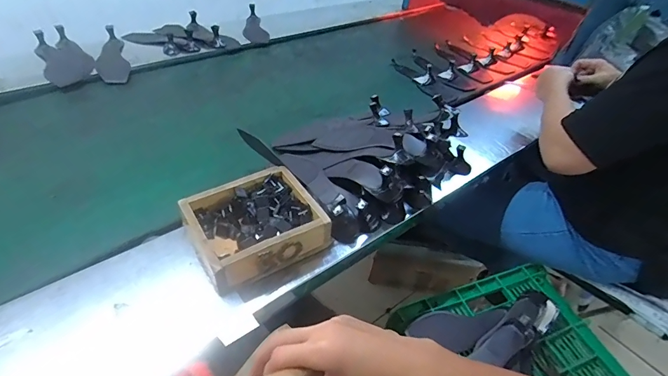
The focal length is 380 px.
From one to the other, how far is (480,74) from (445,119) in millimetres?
492

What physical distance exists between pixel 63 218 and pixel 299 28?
129.8 centimetres

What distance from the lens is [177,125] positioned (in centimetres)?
85.9

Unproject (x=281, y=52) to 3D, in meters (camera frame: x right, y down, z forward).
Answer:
(-0.161, -0.415, 1.166)

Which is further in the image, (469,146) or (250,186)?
(469,146)

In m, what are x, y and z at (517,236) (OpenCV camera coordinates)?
(0.409, 0.108, 0.862)

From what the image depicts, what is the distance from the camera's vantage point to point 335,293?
1.422 meters

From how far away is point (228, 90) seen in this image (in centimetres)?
98.5

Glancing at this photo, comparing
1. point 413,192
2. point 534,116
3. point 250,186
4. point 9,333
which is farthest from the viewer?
point 534,116

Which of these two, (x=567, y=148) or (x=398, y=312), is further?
(x=398, y=312)

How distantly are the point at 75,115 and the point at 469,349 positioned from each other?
93.7cm

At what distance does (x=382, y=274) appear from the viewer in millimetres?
1457

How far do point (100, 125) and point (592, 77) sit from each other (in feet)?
3.567

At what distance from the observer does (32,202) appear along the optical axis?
65.9 cm

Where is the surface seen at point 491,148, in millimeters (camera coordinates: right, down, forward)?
(342, -87, 838)

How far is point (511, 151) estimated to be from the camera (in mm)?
828

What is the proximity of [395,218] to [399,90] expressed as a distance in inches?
18.68

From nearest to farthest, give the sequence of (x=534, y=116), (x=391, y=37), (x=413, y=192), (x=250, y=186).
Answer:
(x=250, y=186) < (x=413, y=192) < (x=534, y=116) < (x=391, y=37)

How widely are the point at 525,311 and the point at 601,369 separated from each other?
0.522ft

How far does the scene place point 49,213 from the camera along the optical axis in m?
0.649

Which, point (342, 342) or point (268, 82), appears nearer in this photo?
point (342, 342)

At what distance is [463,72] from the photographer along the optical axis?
1.160m

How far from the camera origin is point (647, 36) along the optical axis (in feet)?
4.318
